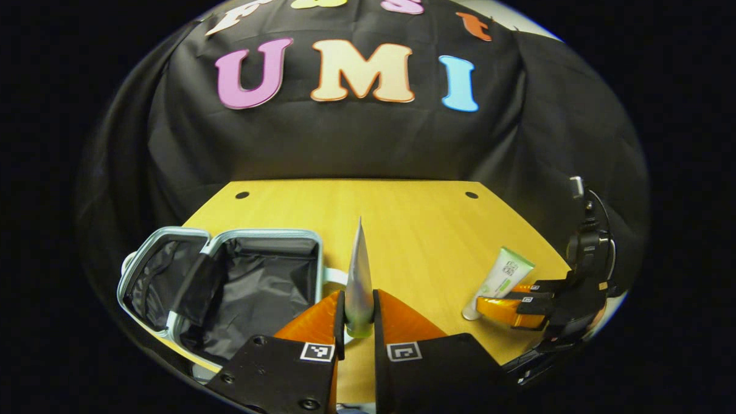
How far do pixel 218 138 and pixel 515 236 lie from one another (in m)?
1.087

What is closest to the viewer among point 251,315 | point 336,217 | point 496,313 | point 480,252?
point 496,313

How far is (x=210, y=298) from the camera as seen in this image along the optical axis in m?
0.212

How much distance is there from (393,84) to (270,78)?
1.377ft

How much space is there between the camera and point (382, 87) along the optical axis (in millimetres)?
544

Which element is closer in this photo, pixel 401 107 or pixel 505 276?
pixel 505 276

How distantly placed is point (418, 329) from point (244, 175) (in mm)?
805

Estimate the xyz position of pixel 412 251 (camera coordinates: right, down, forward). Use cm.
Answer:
(10.0, 11.3, 41.4)

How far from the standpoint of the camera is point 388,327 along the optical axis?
0.085 metres

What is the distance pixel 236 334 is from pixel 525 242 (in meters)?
0.729

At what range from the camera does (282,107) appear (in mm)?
533

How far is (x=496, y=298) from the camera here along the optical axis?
19.8 centimetres

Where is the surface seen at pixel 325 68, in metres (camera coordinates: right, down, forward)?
(-0.133, -0.521, 0.475)

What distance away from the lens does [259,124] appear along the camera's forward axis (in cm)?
55.1

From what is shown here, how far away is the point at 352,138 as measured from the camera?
2.128 ft

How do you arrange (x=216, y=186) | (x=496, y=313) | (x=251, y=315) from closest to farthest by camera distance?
(x=496, y=313) → (x=251, y=315) → (x=216, y=186)

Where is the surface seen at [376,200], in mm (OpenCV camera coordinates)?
(26, -22, 607)

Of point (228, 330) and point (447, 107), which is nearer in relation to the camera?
point (228, 330)

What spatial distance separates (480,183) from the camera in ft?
2.605

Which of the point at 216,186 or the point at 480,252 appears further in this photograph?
the point at 216,186

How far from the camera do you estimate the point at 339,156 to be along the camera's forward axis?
683 millimetres

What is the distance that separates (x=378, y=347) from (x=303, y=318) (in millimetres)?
48

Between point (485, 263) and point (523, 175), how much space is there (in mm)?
685
